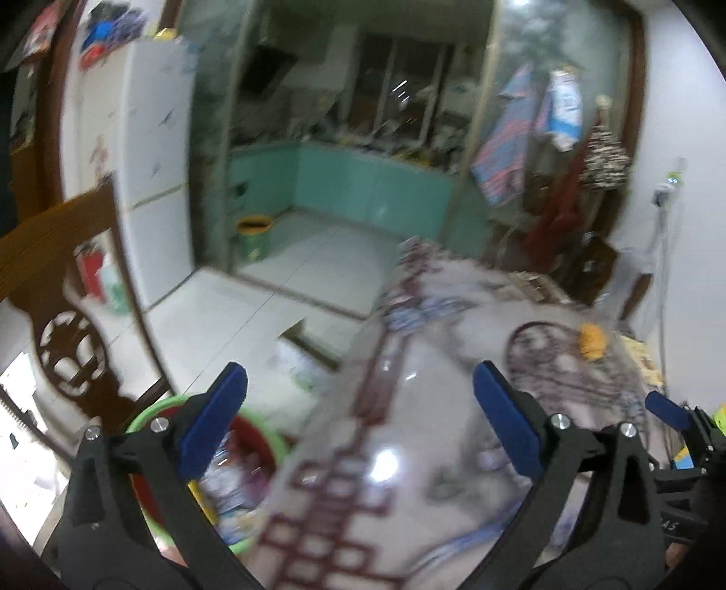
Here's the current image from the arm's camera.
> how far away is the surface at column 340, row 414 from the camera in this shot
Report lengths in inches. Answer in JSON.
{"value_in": 11.9}
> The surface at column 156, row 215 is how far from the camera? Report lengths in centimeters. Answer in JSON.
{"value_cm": 115.4}
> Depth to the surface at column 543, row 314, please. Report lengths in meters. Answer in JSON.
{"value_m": 0.592}
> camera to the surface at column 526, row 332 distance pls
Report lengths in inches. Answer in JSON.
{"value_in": 20.1}
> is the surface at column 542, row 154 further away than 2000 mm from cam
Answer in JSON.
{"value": false}
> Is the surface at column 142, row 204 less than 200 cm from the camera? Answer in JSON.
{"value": true}
